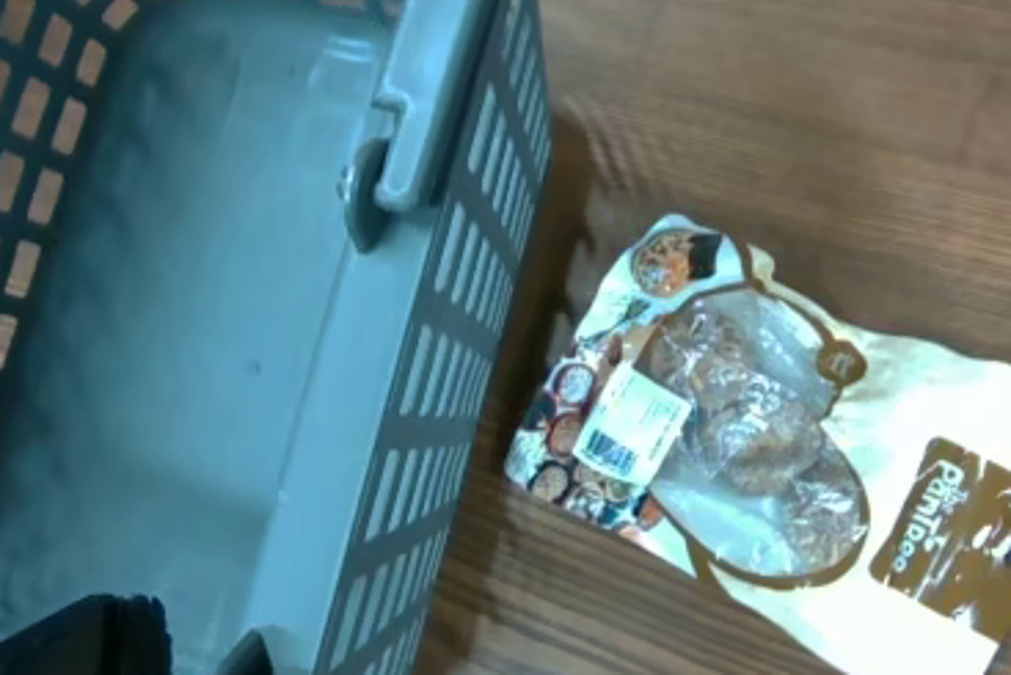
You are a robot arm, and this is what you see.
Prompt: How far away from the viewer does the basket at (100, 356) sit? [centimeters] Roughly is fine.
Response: ~45 centimeters.

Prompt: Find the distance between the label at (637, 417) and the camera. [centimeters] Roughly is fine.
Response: ~41 centimeters.

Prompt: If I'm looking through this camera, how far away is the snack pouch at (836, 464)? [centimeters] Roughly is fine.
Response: ~39 centimeters.

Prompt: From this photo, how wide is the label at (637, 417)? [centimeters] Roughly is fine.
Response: ~4 centimeters.

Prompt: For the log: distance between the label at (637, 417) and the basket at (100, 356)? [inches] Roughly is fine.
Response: ~11 inches.

